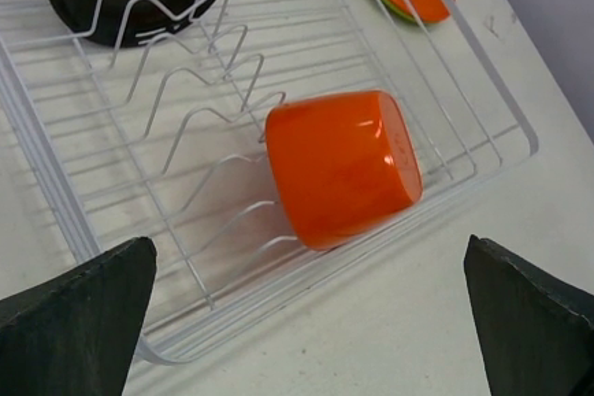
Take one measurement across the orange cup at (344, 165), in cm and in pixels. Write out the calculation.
Real size ≈ 9.5 cm
Edges: (323, 97), (365, 232)
Size in pixels = √((365 - 323)² + (232 - 97)²) = 141 px
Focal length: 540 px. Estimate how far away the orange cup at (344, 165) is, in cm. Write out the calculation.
Depth = focal length × real size / size in pixels = 540 × 9.5 / 141 = 36.4 cm
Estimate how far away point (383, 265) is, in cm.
48.9
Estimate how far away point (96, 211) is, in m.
0.364
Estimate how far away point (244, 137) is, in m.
0.458
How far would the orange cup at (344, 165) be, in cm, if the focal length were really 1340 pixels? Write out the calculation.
Depth = focal length × real size / size in pixels = 1340 × 9.5 / 141 = 90.3 cm
